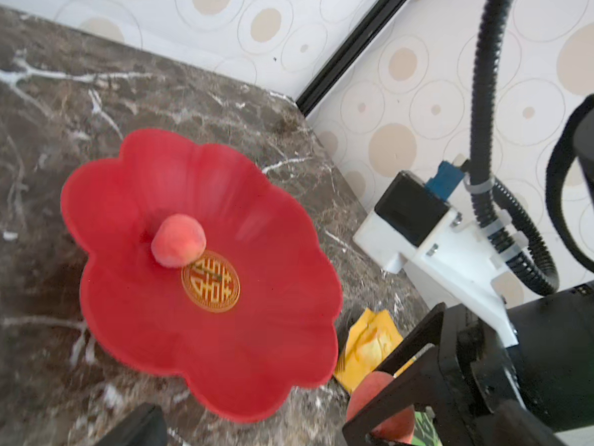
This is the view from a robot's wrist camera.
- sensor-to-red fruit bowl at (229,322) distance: 308 millimetres
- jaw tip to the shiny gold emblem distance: 247 millimetres
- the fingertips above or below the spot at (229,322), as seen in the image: below
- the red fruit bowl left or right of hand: left
